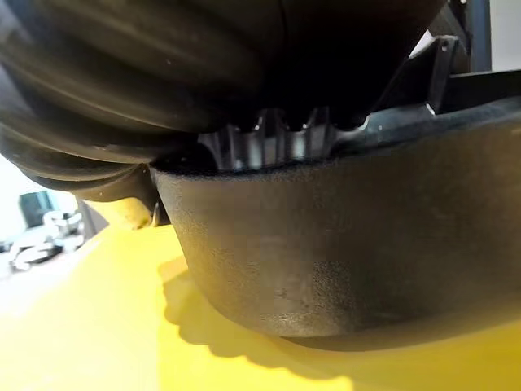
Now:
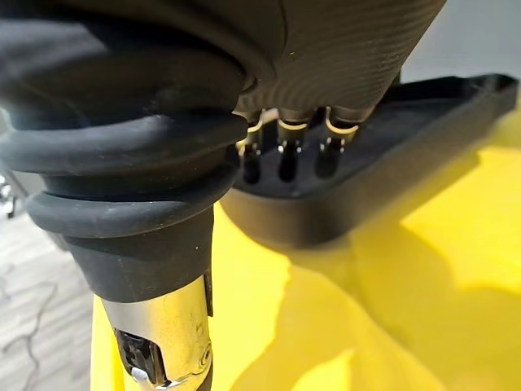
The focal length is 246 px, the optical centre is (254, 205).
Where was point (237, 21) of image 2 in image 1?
on the gripper
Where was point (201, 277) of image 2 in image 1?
on the gripper
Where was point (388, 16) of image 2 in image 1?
on the gripper
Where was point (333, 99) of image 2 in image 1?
moved
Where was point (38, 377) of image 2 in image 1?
out of view
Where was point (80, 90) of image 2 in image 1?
on the gripper
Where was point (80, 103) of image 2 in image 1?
on the gripper
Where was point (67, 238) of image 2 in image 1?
on the gripper
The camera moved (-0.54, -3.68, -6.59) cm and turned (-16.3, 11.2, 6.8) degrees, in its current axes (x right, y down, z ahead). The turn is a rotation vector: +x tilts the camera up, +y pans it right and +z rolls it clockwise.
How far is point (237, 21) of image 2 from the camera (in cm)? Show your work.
Match in image 1: it moves with the camera, so can't triangulate
Estimated depth ≈ 4.8 cm
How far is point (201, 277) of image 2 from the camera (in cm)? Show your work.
Match in image 1: it moves with the camera, so can't triangulate
Estimated depth ≈ 7.0 cm
